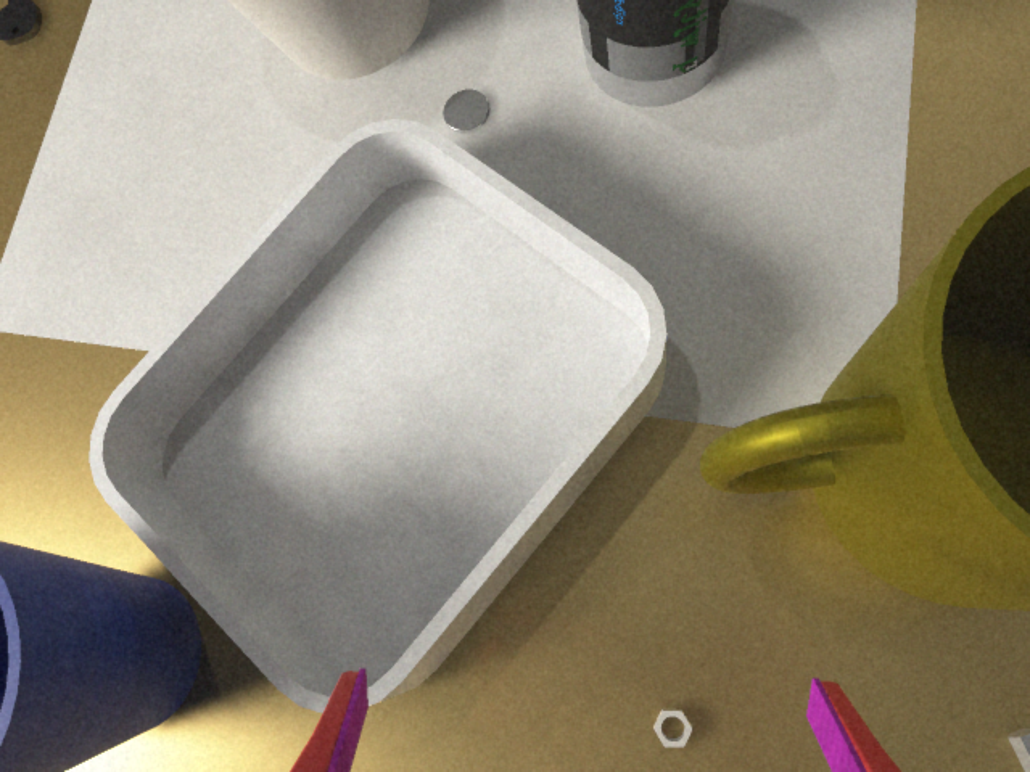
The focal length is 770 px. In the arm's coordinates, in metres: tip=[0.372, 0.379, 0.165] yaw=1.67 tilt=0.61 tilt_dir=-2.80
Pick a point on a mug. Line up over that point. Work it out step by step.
Mug: at (931, 468)
Going straight down, the gripper lands at: (622, 643)
Offset right in the picture ≈ 0.061 m
Offset up in the picture ≈ 0.039 m
Picture right, in the arm's axes = (cos(yaw), sin(yaw)) = (cos(1.67), sin(1.67)) = (-0.099, 0.995)
Picture up, in the arm's axes = (-sin(yaw), cos(yaw)) = (-0.995, -0.099)
Move = offset right × picture right + offset up × picture up = 0.061 × (-0.099, 0.995) + 0.039 × (-0.995, -0.099) = (-0.045, 0.057) m
Target = tip + move = (0.372, 0.379) + (-0.045, 0.057) = (0.327, 0.436) m
Length of the move = √((-0.045)² + 0.057²) = 0.073 m
Lined up before moving (within 0.02 m)? 0.073 ≥ 0.02, so no
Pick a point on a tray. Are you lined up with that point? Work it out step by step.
Tray: at (379, 410)
Going straight down, the gripper lands at: (622, 643)
Offset right in the picture ≈ -0.083 m
Offset up in the picture ≈ 0.075 m
Picture right, in the arm's axes = (cos(yaw), sin(yaw)) = (cos(1.67), sin(1.67)) = (-0.099, 0.995)
Picture up, in the arm's axes = (-sin(yaw), cos(yaw)) = (-0.995, -0.099)
Move = offset right × picture right + offset up × picture up = -0.083 × (-0.099, 0.995) + 0.075 × (-0.995, -0.099) = (-0.066, -0.090) m
Target = tip + move = (0.372, 0.379) + (-0.066, -0.090) = (0.306, 0.289) m
Length of the move = √((-0.066)² + (-0.090)²) = 0.112 m
Lined up (within 0.02 m)? 0.112 ≥ 0.02, so no
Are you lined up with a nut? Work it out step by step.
Nut: at (663, 737)
Going straight down, the gripper lands at: (622, 643)
Offset right in the picture ≈ 0.012 m
Offset up in the picture ≈ -0.025 m
Picture right, in the arm's axes = (cos(yaw), sin(yaw)) = (cos(1.67), sin(1.67)) = (-0.099, 0.995)
Picture up, in the arm's axes = (-sin(yaw), cos(yaw)) = (-0.995, -0.099)
Move = offset right × picture right + offset up × picture up = 0.012 × (-0.099, 0.995) + (-0.025) × (-0.995, -0.099) = (0.024, 0.014) m
Target = tip + move = (0.372, 0.379) + (0.024, 0.014) = (0.396, 0.393) m
Length of the move = √(0.024² + 0.014²) = 0.028 m
Lined up (within 0.02 m)? 0.028 ≥ 0.02, so no
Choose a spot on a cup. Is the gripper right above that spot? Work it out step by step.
Cup: at (86, 658)
Going straight down, the gripper lands at: (622, 643)
Offset right in the picture ≈ -0.134 m
Offset up in the picture ≈ -0.004 m
Picture right, in the arm's axes = (cos(yaw), sin(yaw)) = (cos(1.67), sin(1.67)) = (-0.099, 0.995)
Picture up, in the arm's axes = (-sin(yaw), cos(yaw)) = (-0.995, -0.099)
Move = offset right × picture right + offset up × picture up = -0.134 × (-0.099, 0.995) + (-0.004) × (-0.995, -0.099) = (0.017, -0.133) m
Target = tip + move = (0.372, 0.379) + (0.017, -0.133) = (0.389, 0.246) m
Length of the move = √(0.017² + (-0.133)²) = 0.134 m
Lined up (within 0.02 m)? 0.134 ≥ 0.02, so no
